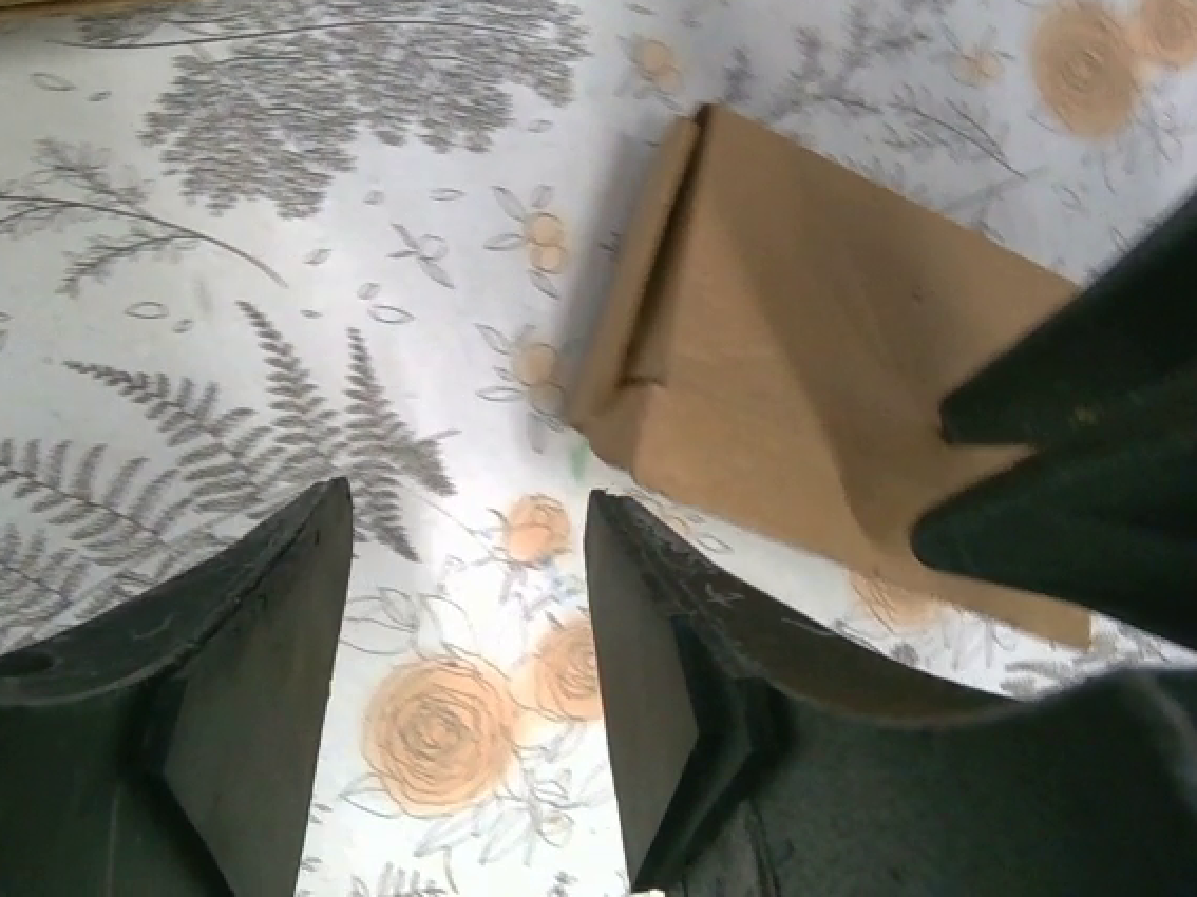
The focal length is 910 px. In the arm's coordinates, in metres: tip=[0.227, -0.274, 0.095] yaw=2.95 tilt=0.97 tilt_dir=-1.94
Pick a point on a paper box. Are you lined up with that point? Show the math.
Paper box: at (803, 349)
Where the gripper would land if lowered vertically: (378, 496)
Offset right in the picture ~ 0.094 m
Offset up in the picture ~ 0.037 m
Picture right, in the arm's axes = (cos(yaw), sin(yaw)) = (cos(2.95), sin(2.95)) = (-0.982, 0.190)
Picture up, in the arm's axes = (-sin(yaw), cos(yaw)) = (-0.190, -0.982)
Move = offset right * picture right + offset up * picture up = 0.094 * (-0.982, 0.190) + 0.037 * (-0.190, -0.982) = (-0.099, -0.018) m
Target = tip + move = (0.227, -0.274) + (-0.099, -0.018) = (0.128, -0.292) m
Length of the move = sqrt((-0.099)**2 + (-0.018)**2) = 0.101 m
Lined up (within 0.02 m)? 0.101 >= 0.02, so no
